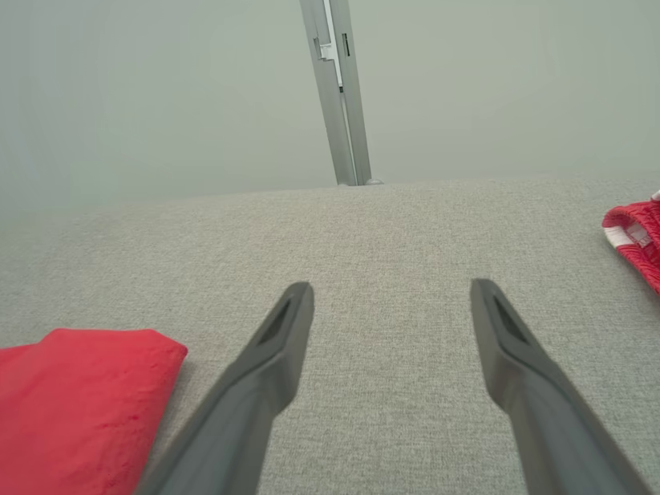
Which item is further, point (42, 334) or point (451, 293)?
point (42, 334)

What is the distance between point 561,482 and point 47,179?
1.167 m

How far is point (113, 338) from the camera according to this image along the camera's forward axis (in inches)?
9.64

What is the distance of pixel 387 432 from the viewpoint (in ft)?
0.637

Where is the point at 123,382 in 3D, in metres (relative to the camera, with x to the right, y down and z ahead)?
(-0.108, 0.071, 0.219)

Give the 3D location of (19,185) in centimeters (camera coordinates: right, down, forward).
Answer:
(-73.1, -14.5, 101.1)

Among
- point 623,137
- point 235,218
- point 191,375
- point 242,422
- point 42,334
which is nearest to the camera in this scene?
point 242,422

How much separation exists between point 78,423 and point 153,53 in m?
0.727

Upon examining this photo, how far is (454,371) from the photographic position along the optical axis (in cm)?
21.3

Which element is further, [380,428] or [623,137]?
[623,137]

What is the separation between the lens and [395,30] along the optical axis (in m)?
0.645

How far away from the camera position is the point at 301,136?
78.6cm

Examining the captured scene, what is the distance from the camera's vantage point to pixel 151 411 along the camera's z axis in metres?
0.212

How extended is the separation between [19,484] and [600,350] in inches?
11.46

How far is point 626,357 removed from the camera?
197mm

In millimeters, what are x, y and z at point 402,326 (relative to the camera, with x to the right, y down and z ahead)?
(46, 51, 247)

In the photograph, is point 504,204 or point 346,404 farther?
point 504,204

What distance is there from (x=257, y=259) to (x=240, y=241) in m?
0.045

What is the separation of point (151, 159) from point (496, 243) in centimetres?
79.2

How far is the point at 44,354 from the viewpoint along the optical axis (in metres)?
0.241

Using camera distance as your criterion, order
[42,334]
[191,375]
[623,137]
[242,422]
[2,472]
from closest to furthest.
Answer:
[242,422]
[2,472]
[191,375]
[42,334]
[623,137]

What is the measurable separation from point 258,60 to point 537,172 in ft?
1.807

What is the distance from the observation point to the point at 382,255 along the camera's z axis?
1.042 feet
